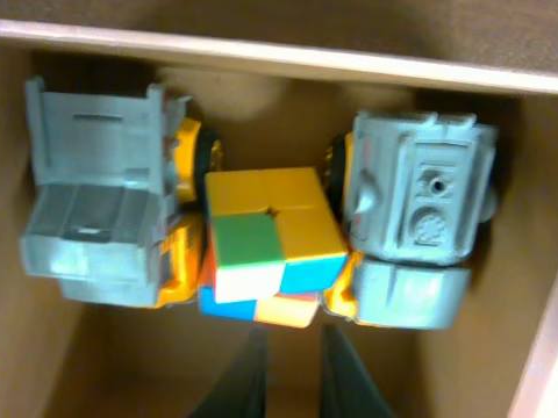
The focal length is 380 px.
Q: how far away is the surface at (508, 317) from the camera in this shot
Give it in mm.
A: 131
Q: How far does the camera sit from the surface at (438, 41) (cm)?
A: 17.6
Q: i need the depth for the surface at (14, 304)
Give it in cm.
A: 14.3
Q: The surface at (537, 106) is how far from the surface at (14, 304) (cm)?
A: 20.0
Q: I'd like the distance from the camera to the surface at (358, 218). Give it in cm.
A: 14.3
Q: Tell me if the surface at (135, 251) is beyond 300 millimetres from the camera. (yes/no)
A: No
